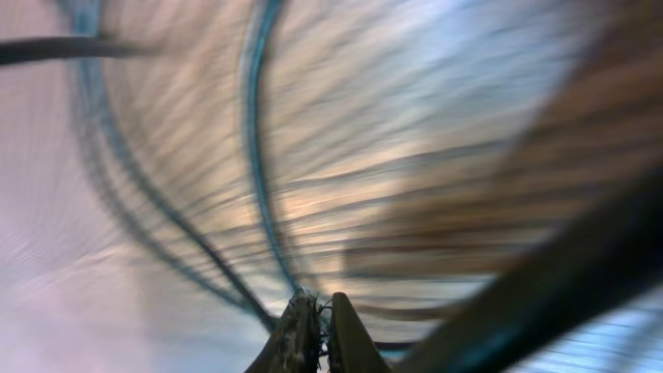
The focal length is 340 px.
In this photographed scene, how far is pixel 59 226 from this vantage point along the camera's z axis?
28.6 centimetres

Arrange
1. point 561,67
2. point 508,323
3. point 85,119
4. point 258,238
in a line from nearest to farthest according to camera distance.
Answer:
1. point 561,67
2. point 508,323
3. point 258,238
4. point 85,119

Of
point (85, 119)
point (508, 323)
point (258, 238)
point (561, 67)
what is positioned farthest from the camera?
point (85, 119)

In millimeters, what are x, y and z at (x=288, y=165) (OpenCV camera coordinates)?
(-13, -6, 110)

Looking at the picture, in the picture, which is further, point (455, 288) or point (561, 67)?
point (455, 288)

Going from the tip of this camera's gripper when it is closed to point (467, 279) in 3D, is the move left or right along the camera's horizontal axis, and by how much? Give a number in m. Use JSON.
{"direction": "right", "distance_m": 0.038}

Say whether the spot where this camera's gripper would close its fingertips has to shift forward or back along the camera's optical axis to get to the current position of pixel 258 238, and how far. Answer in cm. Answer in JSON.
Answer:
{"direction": "forward", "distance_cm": 4.1}

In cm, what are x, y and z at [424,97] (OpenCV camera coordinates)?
(2.2, -2.0, 7.8)

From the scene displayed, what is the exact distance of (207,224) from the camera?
0.152 m

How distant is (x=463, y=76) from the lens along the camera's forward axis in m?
0.072

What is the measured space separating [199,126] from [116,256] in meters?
0.168

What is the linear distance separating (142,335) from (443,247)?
291 mm

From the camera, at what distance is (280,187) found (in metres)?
0.116

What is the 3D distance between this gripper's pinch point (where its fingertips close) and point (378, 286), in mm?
23

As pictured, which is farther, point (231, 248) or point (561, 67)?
point (231, 248)

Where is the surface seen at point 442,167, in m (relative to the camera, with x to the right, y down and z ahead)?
(0.028, -0.004, 0.082)

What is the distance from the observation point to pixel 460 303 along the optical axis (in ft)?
0.312

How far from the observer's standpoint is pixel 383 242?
102 mm

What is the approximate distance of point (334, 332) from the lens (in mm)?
70

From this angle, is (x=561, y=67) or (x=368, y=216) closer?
(x=561, y=67)

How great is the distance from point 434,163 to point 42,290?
0.588m

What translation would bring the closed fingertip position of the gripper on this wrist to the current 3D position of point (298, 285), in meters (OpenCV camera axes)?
(-0.012, 0.005, 0.038)

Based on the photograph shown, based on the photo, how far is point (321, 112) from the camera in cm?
9.5

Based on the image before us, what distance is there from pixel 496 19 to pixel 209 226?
0.437 ft

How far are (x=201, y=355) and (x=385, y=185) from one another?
0.663 ft

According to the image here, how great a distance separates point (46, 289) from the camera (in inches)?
17.58
